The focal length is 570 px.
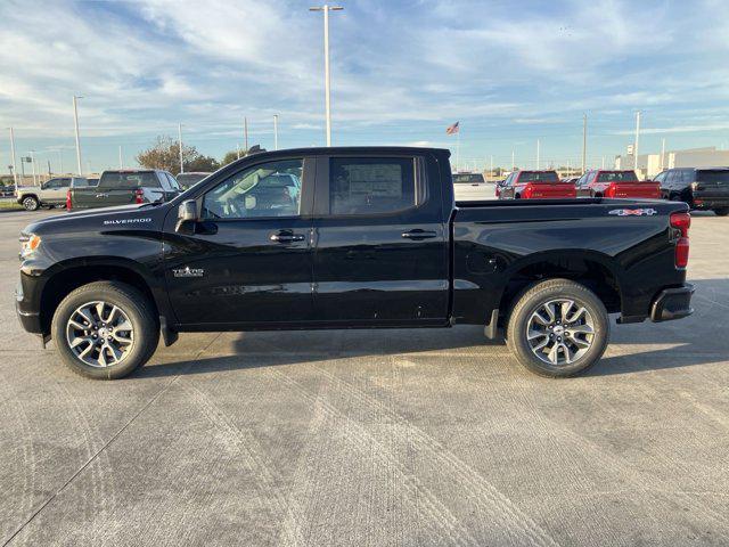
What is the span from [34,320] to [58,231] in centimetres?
77

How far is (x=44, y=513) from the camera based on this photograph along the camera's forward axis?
9.50 ft

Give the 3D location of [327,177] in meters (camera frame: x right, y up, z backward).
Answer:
(-0.31, 0.79, -4.73)

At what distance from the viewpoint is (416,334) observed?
243 inches

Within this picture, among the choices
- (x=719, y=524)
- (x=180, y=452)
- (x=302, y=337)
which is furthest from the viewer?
(x=302, y=337)

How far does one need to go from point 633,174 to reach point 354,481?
74.0ft

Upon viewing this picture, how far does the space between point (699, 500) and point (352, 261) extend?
2.78 meters

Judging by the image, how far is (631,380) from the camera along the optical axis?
15.5 feet

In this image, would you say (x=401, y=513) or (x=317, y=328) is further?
(x=317, y=328)

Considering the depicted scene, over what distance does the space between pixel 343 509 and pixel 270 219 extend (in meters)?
2.49

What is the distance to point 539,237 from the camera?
4617 mm

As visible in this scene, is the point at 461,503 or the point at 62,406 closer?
the point at 461,503

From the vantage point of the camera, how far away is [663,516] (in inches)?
111

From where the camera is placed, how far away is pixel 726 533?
8.80 feet

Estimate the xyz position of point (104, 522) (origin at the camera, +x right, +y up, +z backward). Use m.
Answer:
(-1.28, -1.22, -2.82)

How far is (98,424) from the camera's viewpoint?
3922 millimetres

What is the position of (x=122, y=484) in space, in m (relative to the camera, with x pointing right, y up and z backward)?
(-1.34, -1.17, -3.17)

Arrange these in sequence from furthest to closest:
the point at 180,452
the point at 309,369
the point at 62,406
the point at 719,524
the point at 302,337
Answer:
the point at 302,337 → the point at 309,369 → the point at 62,406 → the point at 180,452 → the point at 719,524

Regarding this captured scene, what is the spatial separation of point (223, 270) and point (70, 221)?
51.3 inches

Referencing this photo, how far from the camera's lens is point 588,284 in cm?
511

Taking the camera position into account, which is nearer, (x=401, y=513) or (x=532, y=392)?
(x=401, y=513)

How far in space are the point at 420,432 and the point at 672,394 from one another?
6.85ft

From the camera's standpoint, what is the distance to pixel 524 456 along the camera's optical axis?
344cm
